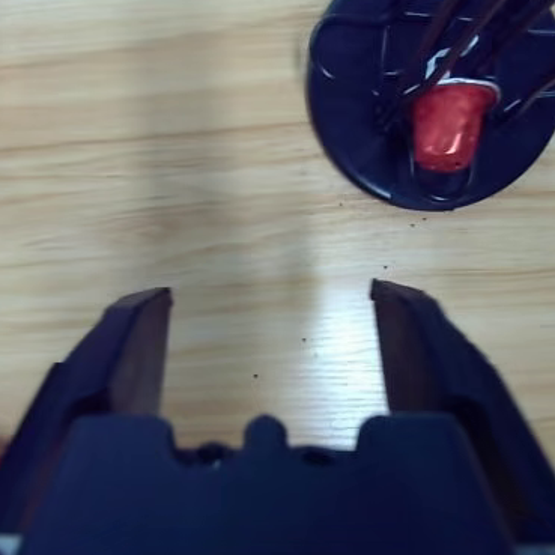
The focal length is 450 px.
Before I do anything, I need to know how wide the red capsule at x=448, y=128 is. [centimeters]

2.6 cm, roughly.

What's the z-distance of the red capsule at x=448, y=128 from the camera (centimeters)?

It's about 16.0 cm away.

